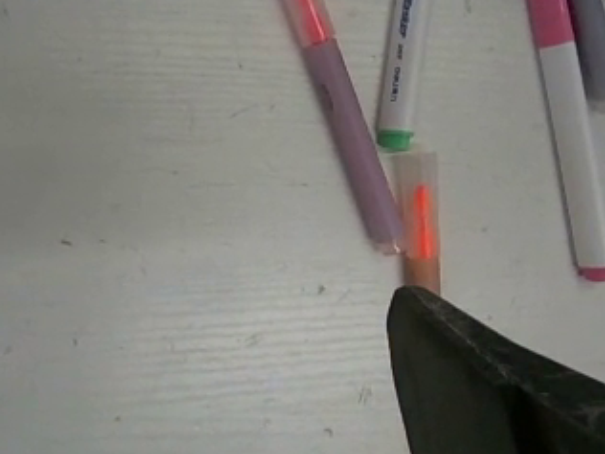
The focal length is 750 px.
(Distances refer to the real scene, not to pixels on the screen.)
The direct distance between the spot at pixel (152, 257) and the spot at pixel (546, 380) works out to 7 inches.
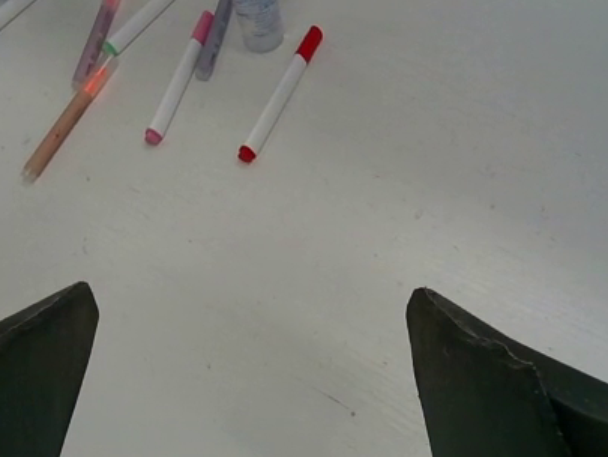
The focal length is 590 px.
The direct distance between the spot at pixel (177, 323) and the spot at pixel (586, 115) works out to 12 inches.
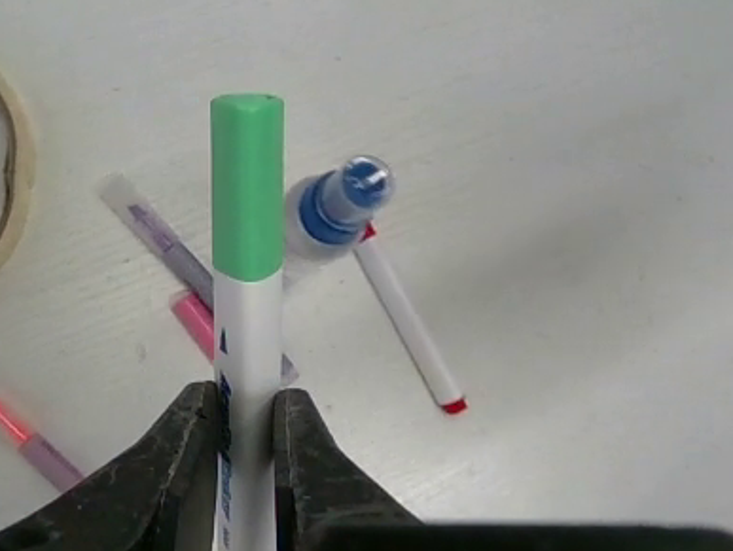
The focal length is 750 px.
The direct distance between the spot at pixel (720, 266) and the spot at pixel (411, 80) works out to 8 inches.
